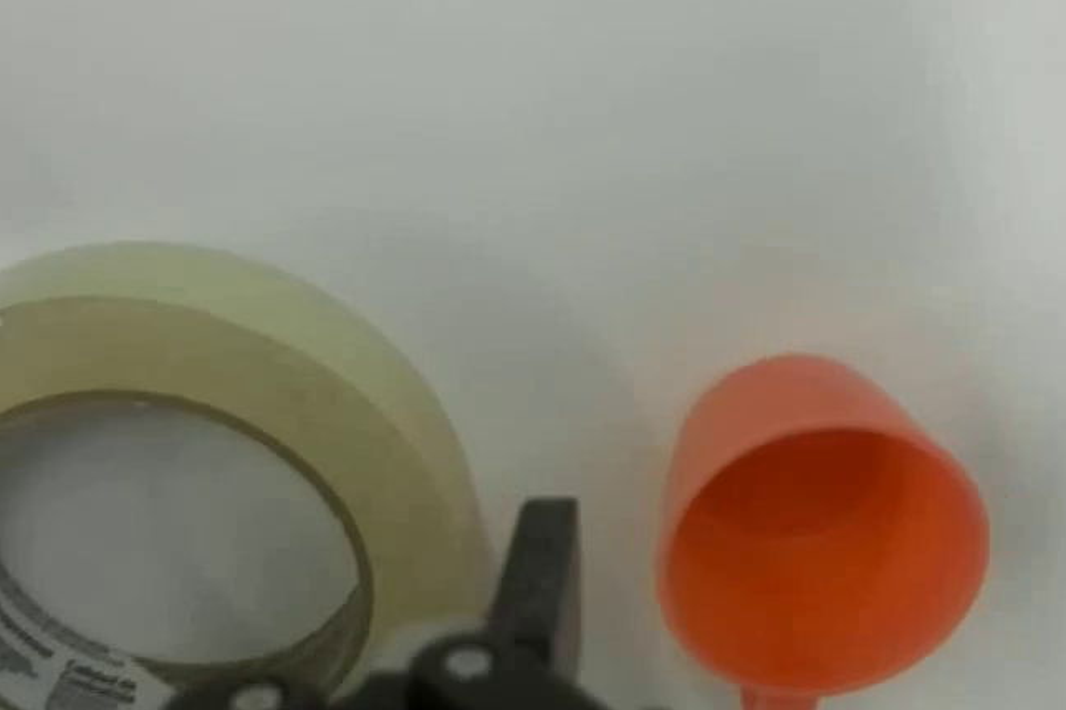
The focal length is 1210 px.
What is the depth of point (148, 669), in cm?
25.5
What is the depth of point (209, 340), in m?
0.204
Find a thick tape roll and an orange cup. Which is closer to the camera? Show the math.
Thick tape roll: pixel (186, 326), depth ~ 20.2 cm
Orange cup: pixel (826, 530), depth ~ 25.7 cm
Comparison: 20.2 < 25.7
Closer: thick tape roll
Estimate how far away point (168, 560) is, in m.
0.249
